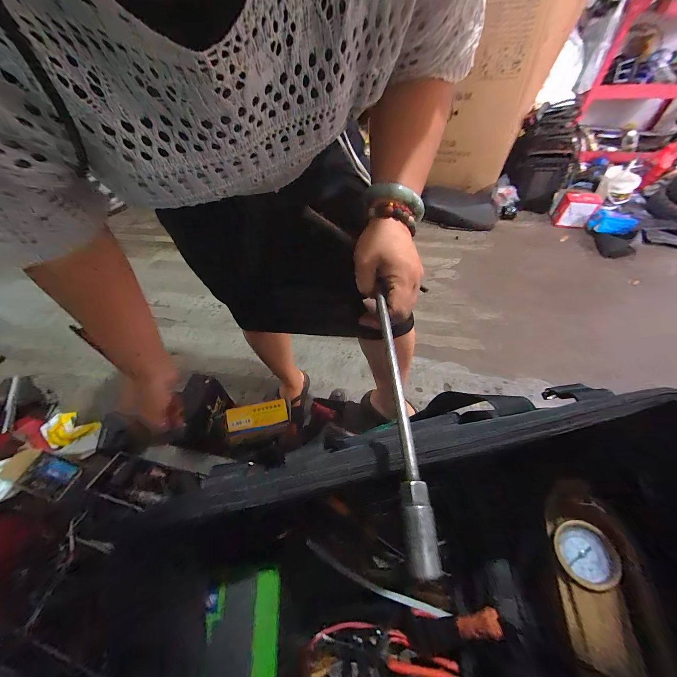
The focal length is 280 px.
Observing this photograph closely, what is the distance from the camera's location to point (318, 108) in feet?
0.77

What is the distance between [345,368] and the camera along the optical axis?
1.03 m

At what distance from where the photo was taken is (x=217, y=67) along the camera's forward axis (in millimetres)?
165

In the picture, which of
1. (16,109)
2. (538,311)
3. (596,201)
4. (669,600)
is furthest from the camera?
(596,201)

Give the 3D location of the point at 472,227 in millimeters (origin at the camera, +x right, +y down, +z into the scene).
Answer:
(737, -613, 1566)

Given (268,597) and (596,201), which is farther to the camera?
(596,201)

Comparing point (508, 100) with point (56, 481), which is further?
point (508, 100)

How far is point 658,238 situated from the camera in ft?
4.53

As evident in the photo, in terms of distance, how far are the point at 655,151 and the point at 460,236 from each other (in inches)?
55.79

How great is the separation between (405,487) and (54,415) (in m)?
1.28

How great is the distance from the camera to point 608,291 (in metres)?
1.23

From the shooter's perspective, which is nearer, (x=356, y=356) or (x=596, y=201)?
(x=356, y=356)

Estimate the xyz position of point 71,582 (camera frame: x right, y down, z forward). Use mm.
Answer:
(-566, 516, 602)

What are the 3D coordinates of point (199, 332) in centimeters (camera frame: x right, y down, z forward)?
(-55.2, -2.4, 112.7)

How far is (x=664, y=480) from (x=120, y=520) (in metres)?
0.86

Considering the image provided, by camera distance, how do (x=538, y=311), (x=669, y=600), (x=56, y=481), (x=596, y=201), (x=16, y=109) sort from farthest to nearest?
(x=596, y=201) > (x=538, y=311) > (x=56, y=481) > (x=669, y=600) > (x=16, y=109)

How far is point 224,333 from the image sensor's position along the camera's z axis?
1.14 m

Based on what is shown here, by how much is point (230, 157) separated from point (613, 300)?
161.5 cm

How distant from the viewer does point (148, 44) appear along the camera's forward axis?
0.15m

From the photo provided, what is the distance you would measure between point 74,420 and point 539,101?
112.93 inches

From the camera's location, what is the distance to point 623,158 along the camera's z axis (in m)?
1.67

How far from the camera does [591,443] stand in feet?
1.01

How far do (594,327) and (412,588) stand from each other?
4.183ft
